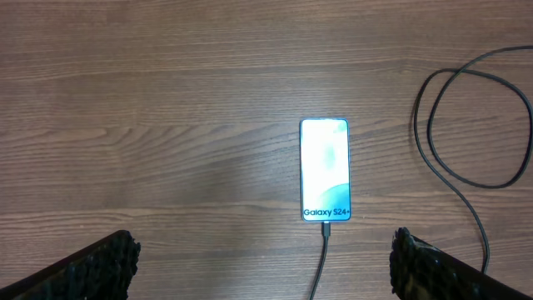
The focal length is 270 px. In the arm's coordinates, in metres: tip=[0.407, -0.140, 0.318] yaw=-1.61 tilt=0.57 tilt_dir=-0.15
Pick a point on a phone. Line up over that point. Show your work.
Phone: at (325, 134)
Where the gripper would land: (250, 196)
Gap right in the image ≈ 0.113 m
Gap up in the image ≈ 0.096 m
Image right, in the arm's axes = (cos(yaw), sin(yaw)) = (cos(-1.61), sin(-1.61)) = (-0.039, -0.999)
Image up, in the arm's axes = (-sin(yaw), cos(yaw)) = (0.999, -0.039)
Move = gap right · image right + gap up · image up = 0.113 · (-0.039, -0.999) + 0.096 · (0.999, -0.039) = (0.091, -0.117) m
Target = tip + move = (0.407, -0.140) + (0.091, -0.117) = (0.498, -0.257) m
Length of the move = √(0.091² + (-0.117)²) = 0.148 m
Already lined up (within 0.02 m)? 0.148 ≥ 0.02, so no
